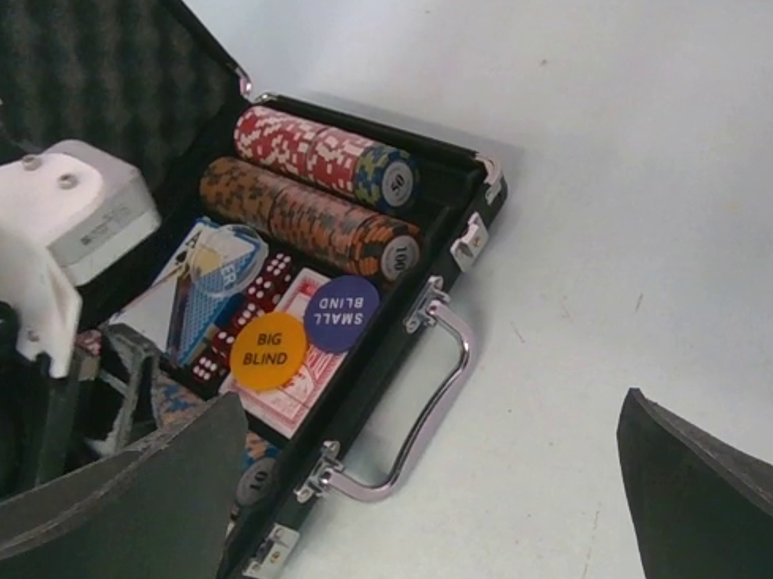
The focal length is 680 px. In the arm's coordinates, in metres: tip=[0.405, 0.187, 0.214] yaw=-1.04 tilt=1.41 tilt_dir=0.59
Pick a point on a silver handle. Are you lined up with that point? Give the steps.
Silver handle: at (432, 317)
Going straight down, the gripper lands at: (572, 568)
Error right in the picture ≈ -0.059 m
Error up in the picture ≈ 0.130 m
Picture right, in the arm's axes = (cos(yaw), sin(yaw)) = (cos(-1.04), sin(-1.04)) = (0.506, -0.862)
Picture up, in the arm's axes = (-sin(yaw), cos(yaw)) = (0.862, 0.506)
Move = error right × picture right + error up × picture up = -0.059 × (0.506, -0.862) + 0.130 × (0.862, 0.506) = (0.082, 0.117) m
Goal = tip + move = (0.405, 0.187) + (0.082, 0.117) = (0.487, 0.304) m
Length of the move = √(0.082² + 0.117²) = 0.143 m
Lined up (within 0.02 m)? 0.143 ≥ 0.02, so no
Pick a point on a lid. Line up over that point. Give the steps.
Lid: at (82, 41)
Going straight down, the gripper lands at: (572, 568)
Error right in the picture ≈ -0.243 m
Error up in the picture ≈ 0.295 m
Picture right, in the arm's axes = (cos(yaw), sin(yaw)) = (cos(-1.04), sin(-1.04)) = (0.506, -0.862)
Picture up, in the arm's axes = (-sin(yaw), cos(yaw)) = (0.862, 0.506)
Move = error right × picture right + error up × picture up = -0.243 × (0.506, -0.862) + 0.295 × (0.862, 0.506) = (0.131, 0.359) m
Goal = tip + move = (0.405, 0.187) + (0.131, 0.359) = (0.536, 0.546) m
Length of the move = √(0.131² + 0.359²) = 0.382 m
Already lined up (within 0.02 m)? 0.382 ≥ 0.02, so no
